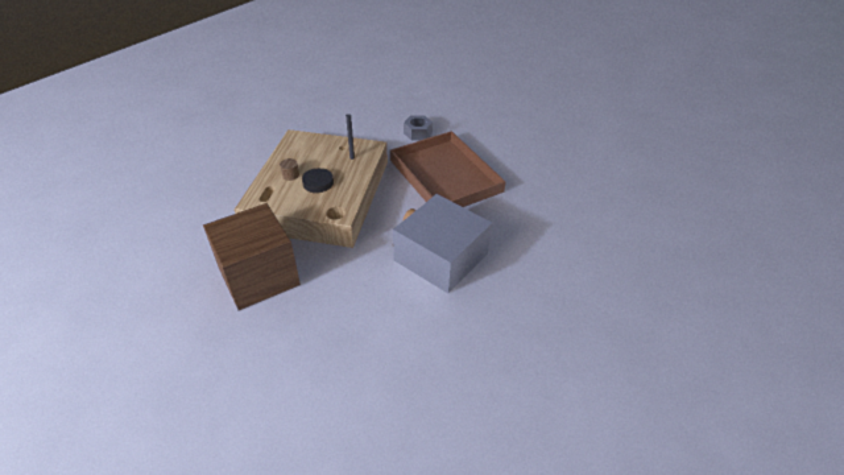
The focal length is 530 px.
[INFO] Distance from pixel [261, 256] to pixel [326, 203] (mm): 109 mm
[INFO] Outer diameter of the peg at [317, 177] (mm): 33 mm
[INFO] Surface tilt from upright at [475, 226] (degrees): 89°
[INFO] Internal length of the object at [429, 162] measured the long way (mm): 112 mm
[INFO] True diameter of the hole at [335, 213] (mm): 20 mm
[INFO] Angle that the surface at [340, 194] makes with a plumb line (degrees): 90°
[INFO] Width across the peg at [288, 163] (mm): 18 mm
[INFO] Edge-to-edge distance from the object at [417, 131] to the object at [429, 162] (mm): 16 mm
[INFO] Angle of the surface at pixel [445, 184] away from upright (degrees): 90°
